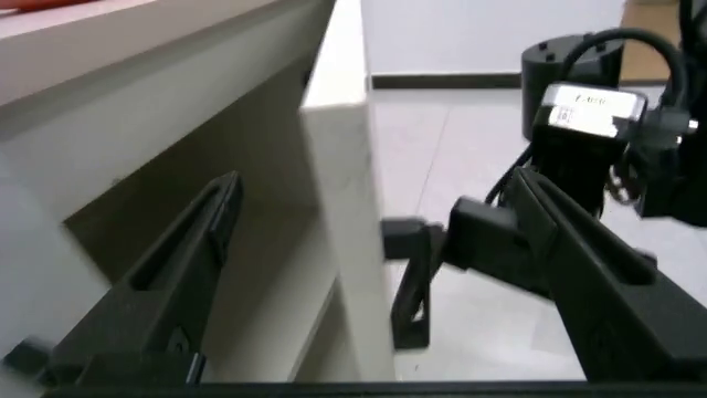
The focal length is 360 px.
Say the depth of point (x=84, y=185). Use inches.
7.7 inches

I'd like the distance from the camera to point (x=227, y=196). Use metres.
0.113 metres

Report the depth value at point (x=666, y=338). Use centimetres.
6.7 centimetres

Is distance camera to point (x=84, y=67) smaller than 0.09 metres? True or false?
false

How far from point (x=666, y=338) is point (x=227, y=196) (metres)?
0.112 metres

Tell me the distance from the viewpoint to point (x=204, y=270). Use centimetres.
9.7 centimetres

